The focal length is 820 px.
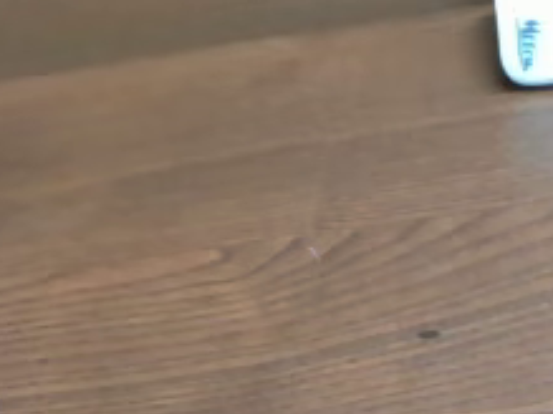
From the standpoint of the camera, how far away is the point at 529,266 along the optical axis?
36.0 cm

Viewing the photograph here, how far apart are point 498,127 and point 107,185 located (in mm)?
230

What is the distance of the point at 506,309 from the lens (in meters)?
0.341

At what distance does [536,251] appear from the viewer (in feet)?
1.201

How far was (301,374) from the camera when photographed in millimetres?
340

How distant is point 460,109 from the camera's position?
480 millimetres

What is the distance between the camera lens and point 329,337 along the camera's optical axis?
35.4 centimetres

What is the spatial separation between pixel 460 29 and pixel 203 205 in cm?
24.4

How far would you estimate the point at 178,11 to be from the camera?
0.650m

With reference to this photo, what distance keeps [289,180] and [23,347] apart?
0.157 metres

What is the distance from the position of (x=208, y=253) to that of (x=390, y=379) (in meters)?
0.130

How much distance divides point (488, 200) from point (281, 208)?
0.357ft

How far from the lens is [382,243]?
0.397m

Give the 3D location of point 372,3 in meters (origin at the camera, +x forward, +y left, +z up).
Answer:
(0.624, -0.075, 0.158)

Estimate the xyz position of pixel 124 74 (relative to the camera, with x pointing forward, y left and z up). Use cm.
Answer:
(62.3, 11.1, 10.0)

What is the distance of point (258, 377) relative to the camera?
0.345 m

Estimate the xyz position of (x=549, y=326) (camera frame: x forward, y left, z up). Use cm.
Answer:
(32.8, -11.1, -4.9)
